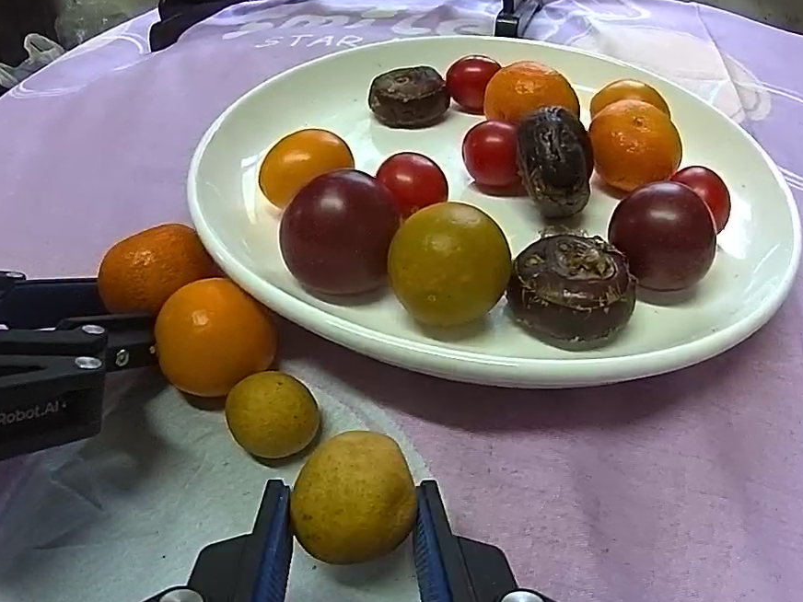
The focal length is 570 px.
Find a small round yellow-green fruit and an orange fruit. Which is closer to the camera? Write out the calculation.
Small round yellow-green fruit: at (352, 506), depth ~ 11.0 cm
Orange fruit: at (214, 336), depth ~ 16.2 cm
Comparison: 11.0 < 16.2
Closer: small round yellow-green fruit
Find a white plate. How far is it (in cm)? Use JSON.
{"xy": [751, 278], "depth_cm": 16.6}
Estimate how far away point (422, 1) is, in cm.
44.6
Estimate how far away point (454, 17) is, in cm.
41.0
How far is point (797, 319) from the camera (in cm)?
17.1
